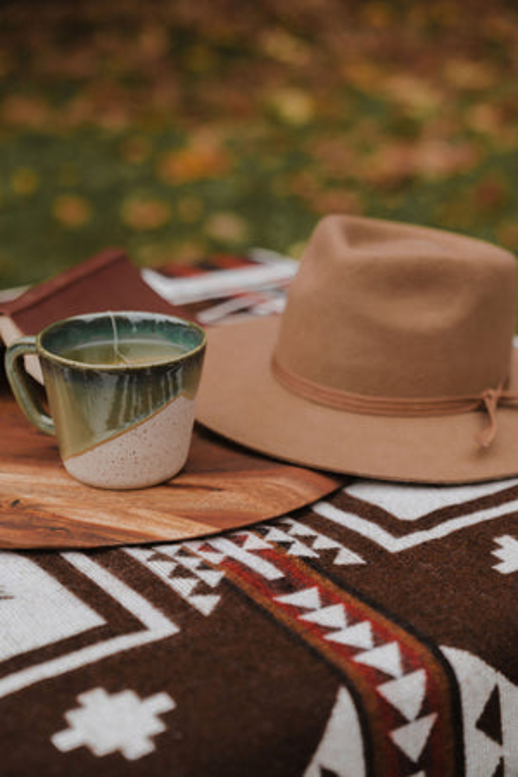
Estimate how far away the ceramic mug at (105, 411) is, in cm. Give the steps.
Endpoints: (5, 370), (202, 370)
Actual size ≈ 11.6 cm
Size in the image = 202 − 5 = 197 px
Focal length ≈ 1790 px
Distance from the camera = focal length × actual size ÷ size in the image = 1790 × 11.6 ÷ 197 = 105.4 cm
